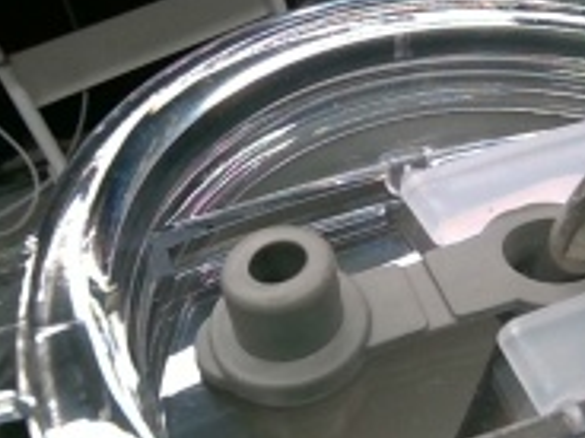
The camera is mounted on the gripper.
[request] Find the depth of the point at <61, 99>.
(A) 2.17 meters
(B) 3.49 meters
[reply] A
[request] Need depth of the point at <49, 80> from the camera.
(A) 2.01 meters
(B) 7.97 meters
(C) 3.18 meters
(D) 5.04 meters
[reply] A
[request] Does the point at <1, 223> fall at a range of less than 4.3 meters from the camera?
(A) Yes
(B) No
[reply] A
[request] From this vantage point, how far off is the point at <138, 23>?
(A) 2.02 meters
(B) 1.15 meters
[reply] A
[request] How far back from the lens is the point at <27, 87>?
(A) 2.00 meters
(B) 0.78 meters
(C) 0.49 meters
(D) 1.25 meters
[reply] A
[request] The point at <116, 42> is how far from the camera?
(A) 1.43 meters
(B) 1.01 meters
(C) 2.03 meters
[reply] C
